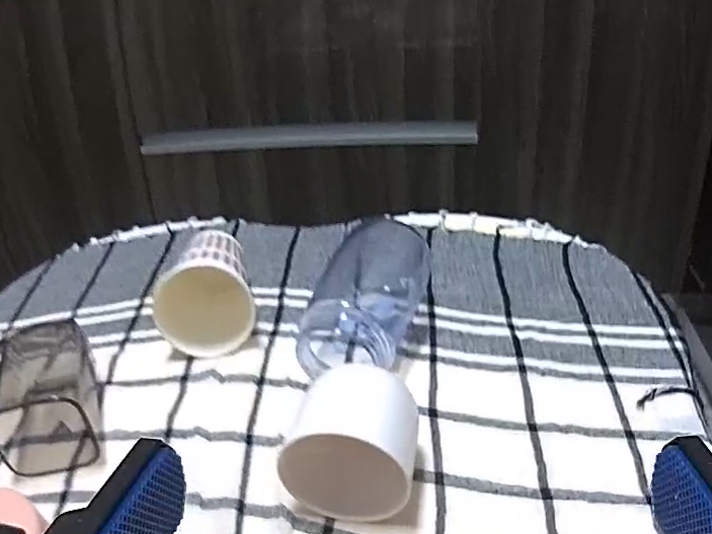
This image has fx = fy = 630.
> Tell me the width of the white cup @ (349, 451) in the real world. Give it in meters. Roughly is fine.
roughly 0.06m
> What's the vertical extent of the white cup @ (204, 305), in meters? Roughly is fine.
roughly 0.07m
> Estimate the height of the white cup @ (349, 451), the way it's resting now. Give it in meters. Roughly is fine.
roughly 0.06m
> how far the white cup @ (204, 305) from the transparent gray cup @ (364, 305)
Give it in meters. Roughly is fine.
roughly 0.12m
